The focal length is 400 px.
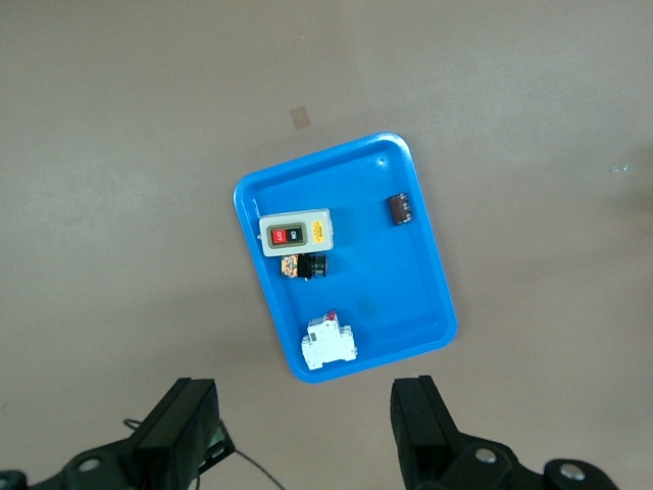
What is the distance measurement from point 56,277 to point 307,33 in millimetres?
549

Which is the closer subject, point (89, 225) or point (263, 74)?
point (263, 74)

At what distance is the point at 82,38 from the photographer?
0.581 m

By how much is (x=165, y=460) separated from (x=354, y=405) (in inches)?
21.82

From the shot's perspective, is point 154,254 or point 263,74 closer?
point 263,74

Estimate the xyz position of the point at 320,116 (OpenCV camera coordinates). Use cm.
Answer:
(-1.3, -19.7, 58.8)

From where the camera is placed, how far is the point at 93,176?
610 millimetres

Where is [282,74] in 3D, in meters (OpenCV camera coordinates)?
(-0.070, -0.258, 0.580)

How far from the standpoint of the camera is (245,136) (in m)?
0.595

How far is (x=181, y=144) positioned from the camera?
0.599m

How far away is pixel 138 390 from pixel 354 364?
1.206 feet

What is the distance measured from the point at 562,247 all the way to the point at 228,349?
1.808 feet

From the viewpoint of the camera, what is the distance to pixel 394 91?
22.81 inches

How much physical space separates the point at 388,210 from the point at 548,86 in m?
0.293

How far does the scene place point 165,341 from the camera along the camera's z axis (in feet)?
2.114

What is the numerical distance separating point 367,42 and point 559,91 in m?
0.289

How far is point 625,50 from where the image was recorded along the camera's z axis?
0.562m

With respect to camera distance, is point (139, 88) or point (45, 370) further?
point (45, 370)

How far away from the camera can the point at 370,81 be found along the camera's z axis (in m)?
0.578

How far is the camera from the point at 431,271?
0.594 m

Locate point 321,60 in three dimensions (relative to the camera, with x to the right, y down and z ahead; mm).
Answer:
(-11, -276, 576)
